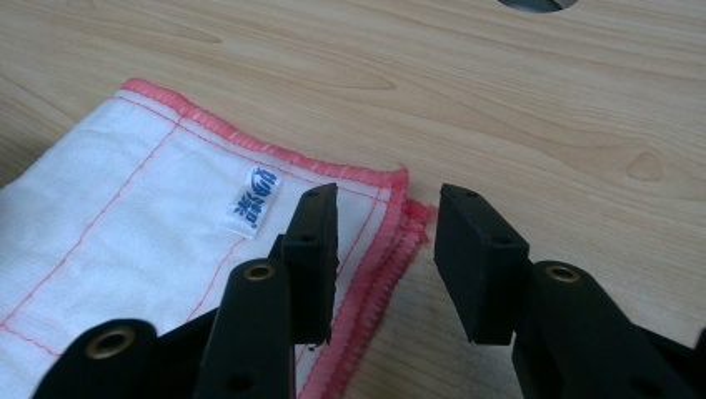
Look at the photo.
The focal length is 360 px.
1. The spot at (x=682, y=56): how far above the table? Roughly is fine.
0 cm
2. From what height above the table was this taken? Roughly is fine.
12 cm
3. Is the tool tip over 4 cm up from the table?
no
